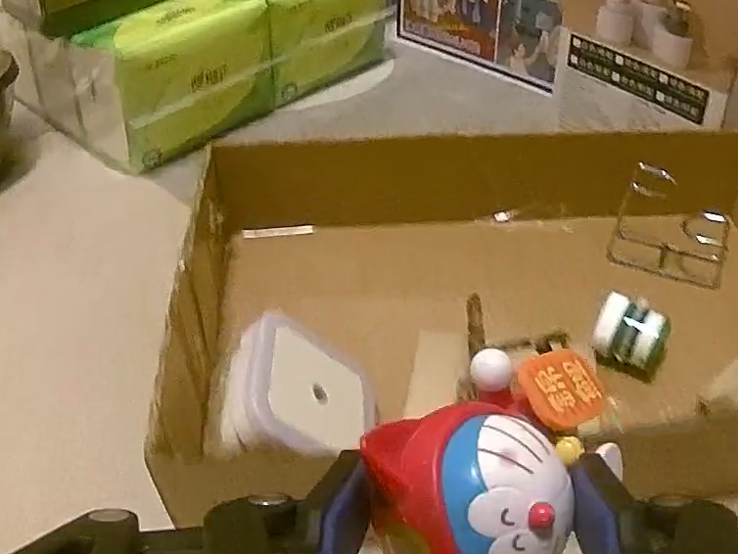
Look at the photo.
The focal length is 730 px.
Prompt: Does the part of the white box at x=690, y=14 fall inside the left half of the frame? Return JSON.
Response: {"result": "no"}

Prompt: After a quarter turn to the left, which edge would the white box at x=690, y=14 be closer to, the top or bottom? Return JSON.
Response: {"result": "top"}

